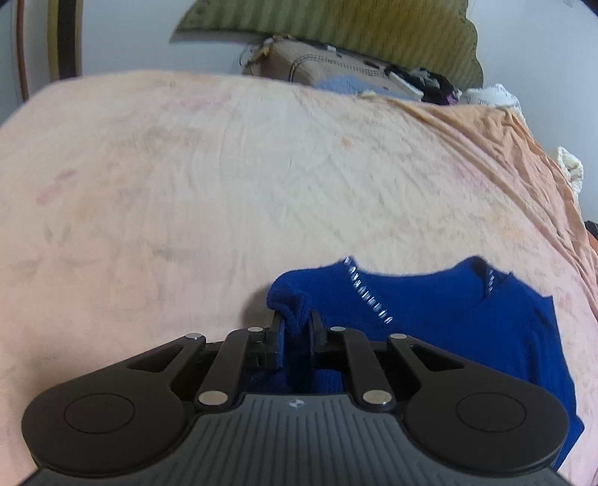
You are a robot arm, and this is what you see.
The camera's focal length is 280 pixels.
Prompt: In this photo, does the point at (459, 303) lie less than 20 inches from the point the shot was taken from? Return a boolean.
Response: True

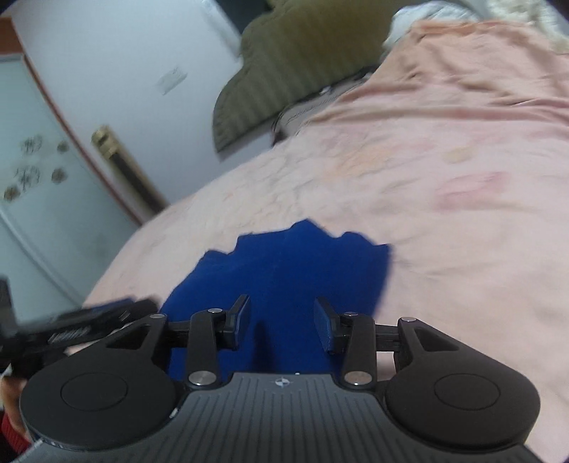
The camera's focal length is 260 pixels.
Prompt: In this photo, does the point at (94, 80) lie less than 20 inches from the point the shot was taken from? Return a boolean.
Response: False

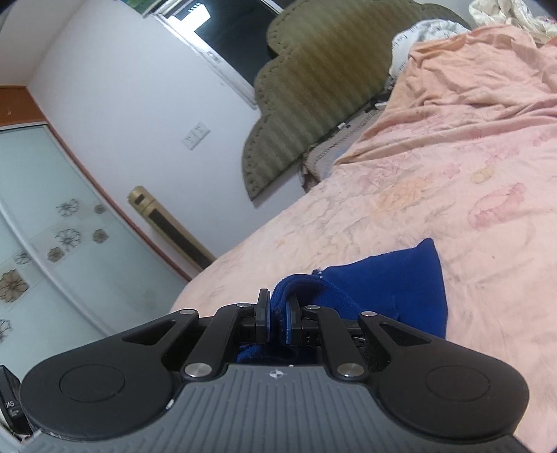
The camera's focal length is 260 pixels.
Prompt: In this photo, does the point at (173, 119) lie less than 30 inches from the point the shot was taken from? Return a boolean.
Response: False

